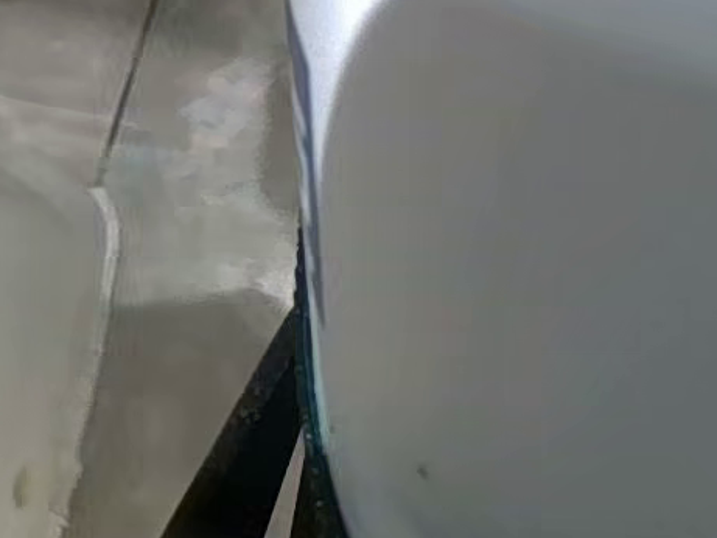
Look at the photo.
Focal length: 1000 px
Estimate the distance from the camera to pixel [178, 216]. I need it in inches. 17.2 inches
Estimate the distance from the camera to pixel [266, 90]. I need it in inches. 18.0 inches
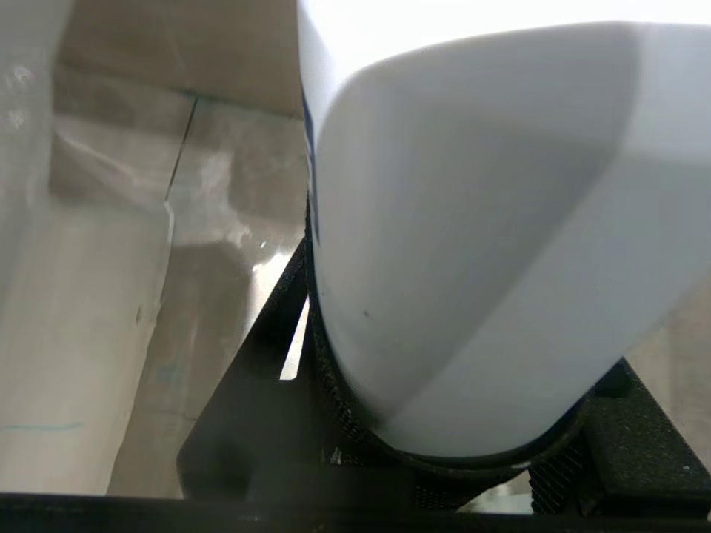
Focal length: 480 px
Estimate the distance from the camera to pixel [95, 235]. I need it in inches. 15.7 inches
Estimate the distance from the camera to pixel [118, 449]. I need it in inches. 19.0 inches
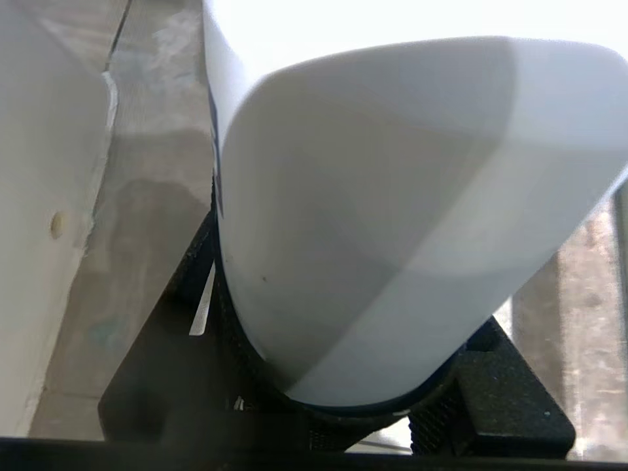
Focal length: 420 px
Estimate the distance from the camera to pixel [549, 371]. I need it in inches. 10.6 inches
Estimate the distance from the camera to pixel [4, 213]. I need it in inches. 7.5 inches
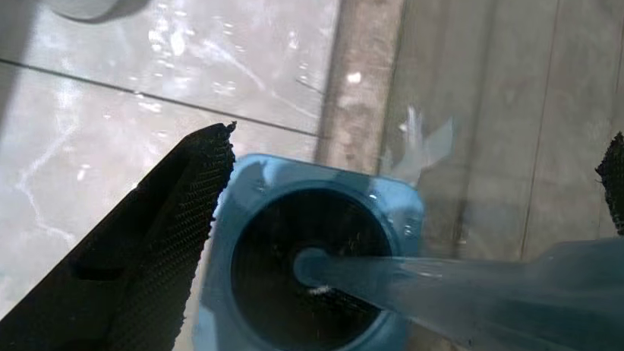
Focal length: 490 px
Estimate the distance from the camera to the brush holder at pixel [308, 270]. I need it in inches. 9.0 inches
Estimate the distance from the camera to pixel [89, 20]. I need it in inches. 15.2 inches
